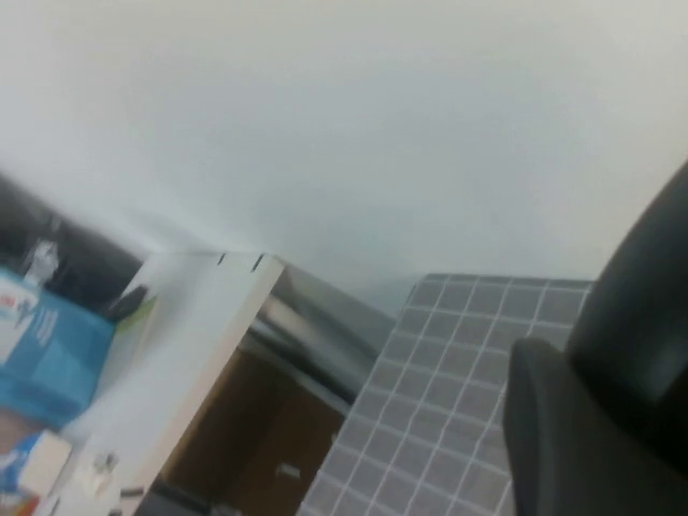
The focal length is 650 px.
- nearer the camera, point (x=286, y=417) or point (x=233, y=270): Point (x=233, y=270)
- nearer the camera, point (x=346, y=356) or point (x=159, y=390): Point (x=159, y=390)
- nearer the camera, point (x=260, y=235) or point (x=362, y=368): Point (x=260, y=235)
